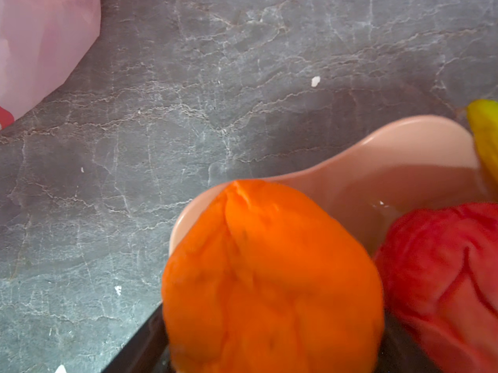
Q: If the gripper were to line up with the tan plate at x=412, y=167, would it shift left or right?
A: It's right for the tan plate at x=412, y=167.
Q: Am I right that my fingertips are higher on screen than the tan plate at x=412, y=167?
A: No.
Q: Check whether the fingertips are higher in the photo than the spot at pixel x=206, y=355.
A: Yes.
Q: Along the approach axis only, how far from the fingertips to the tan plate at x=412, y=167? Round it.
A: Roughly 3 centimetres ahead of the tips.
